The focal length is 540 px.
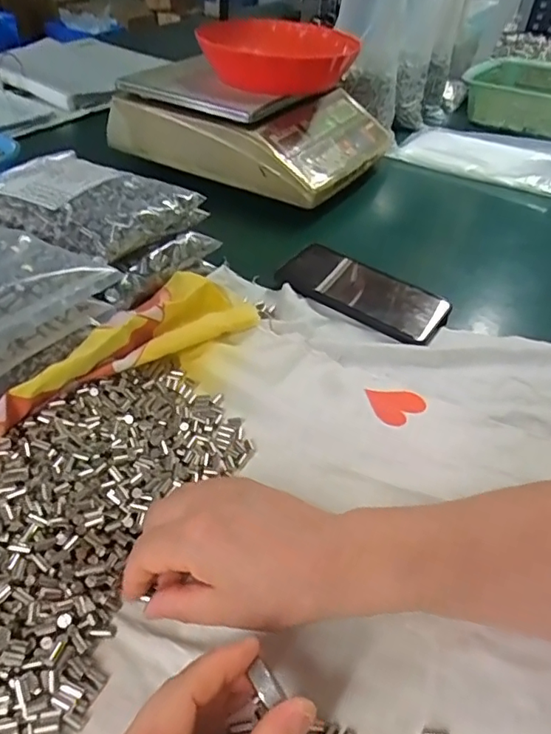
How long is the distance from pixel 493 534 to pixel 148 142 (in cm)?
63.9

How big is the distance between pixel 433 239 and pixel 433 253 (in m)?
0.041

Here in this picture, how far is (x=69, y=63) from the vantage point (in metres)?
1.121

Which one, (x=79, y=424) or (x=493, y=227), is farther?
(x=493, y=227)

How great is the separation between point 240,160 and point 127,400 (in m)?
0.379

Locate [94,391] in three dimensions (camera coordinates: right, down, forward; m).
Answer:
(-0.132, 0.018, 0.394)

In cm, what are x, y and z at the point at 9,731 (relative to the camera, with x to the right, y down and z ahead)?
(-12.1, 16.6, 24.7)

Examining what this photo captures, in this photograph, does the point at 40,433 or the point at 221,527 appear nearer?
the point at 221,527

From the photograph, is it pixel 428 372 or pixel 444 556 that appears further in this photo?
pixel 428 372

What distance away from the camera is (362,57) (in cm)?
86.0

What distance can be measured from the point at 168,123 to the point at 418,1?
46.7cm

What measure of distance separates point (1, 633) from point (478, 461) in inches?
12.21

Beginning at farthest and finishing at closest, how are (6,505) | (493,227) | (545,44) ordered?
(545,44) → (493,227) → (6,505)

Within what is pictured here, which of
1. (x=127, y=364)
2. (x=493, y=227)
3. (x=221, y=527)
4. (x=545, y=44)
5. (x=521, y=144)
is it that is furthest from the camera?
(x=545, y=44)

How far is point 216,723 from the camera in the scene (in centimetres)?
25.3

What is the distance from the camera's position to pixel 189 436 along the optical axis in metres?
0.381

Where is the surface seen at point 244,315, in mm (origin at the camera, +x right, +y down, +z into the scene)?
(-27, -45, 475)

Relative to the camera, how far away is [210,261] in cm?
53.8

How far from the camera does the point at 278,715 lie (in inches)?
8.36

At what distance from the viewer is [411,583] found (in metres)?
0.262

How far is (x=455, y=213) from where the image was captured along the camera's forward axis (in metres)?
0.732

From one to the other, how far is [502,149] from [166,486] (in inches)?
30.37

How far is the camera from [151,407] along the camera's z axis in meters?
0.397
